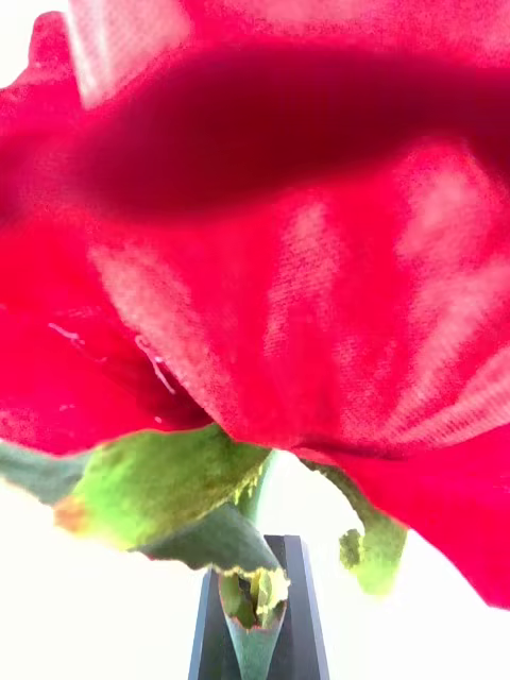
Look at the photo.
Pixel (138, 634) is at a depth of 7.3 in.
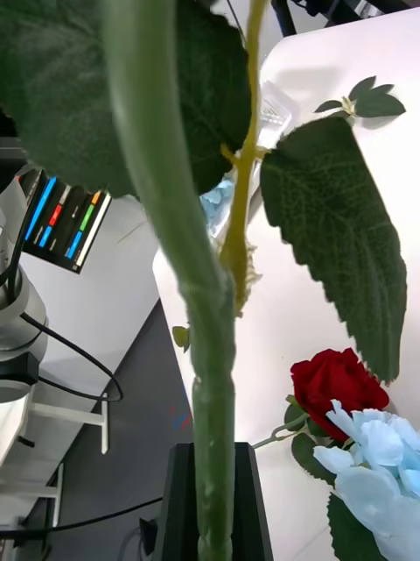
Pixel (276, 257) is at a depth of 22.7 in.
